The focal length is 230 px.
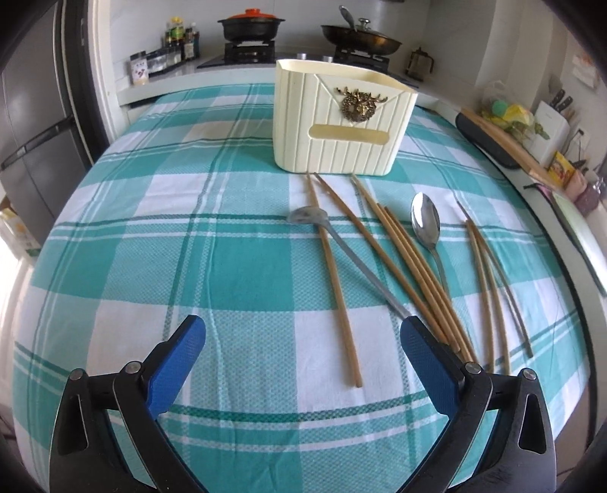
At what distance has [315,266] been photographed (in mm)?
198

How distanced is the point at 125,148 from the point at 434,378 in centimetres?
49.6

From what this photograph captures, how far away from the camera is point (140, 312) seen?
15.3 centimetres

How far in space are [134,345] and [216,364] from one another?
0.071 meters

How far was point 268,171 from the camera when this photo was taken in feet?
0.896

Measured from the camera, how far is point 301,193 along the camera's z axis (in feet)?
0.828

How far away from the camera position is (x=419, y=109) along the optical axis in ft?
1.889

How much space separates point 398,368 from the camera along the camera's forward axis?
0.148 metres

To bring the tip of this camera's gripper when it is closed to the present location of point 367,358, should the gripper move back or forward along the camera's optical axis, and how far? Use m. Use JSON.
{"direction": "forward", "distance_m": 0.022}

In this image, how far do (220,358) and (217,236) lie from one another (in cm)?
11.0

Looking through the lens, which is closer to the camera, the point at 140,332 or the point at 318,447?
the point at 318,447

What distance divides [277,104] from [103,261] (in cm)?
24.9

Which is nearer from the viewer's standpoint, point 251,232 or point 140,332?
point 140,332

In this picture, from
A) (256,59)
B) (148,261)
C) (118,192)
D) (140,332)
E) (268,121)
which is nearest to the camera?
(140,332)

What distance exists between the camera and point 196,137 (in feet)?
1.053

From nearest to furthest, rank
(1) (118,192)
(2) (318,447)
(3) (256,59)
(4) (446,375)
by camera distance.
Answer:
(4) (446,375) → (2) (318,447) → (1) (118,192) → (3) (256,59)

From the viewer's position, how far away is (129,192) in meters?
0.234

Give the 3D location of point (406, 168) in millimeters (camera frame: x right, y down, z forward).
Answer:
(162, -127, 319)

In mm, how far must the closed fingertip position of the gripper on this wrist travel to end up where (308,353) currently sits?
43

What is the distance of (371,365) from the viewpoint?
0.150m

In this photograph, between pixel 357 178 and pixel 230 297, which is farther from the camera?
pixel 357 178

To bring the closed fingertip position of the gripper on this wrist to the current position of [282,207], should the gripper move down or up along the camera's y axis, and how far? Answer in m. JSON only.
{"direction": "up", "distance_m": 0.080}

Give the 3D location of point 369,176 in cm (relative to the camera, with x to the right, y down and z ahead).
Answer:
(9.0, -9.9, 28.9)

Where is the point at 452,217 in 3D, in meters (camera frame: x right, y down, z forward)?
(0.201, -0.044, 0.263)

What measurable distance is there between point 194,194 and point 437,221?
0.902 ft

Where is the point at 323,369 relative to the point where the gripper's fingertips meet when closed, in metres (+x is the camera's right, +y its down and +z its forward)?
(0.015, 0.047, 0.016)

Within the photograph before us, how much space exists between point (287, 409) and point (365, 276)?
4.89 inches
